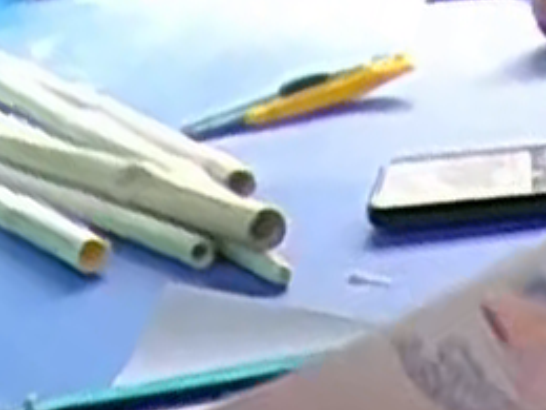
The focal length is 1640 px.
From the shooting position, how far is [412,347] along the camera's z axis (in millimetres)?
416

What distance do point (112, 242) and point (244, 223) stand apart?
82 millimetres

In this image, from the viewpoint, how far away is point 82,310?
725 millimetres

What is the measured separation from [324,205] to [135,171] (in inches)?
4.23

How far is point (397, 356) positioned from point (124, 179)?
0.43 m

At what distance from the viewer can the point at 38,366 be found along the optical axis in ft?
2.21

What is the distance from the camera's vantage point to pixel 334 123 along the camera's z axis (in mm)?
993

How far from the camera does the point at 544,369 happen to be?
0.42 metres

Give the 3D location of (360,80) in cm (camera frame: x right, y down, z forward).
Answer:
(5.3, -7.6, 100.6)

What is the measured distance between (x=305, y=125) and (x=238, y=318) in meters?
0.35

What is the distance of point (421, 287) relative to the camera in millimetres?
709

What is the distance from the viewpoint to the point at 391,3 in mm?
1323

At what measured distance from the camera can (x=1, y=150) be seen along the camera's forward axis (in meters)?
0.95

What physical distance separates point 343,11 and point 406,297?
65.6 cm

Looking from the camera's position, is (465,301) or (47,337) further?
(47,337)

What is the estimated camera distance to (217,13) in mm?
1358

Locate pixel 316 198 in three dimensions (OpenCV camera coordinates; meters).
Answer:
(0.020, -0.003, 0.777)

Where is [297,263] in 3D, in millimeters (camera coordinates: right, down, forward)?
(11, 26, 728)
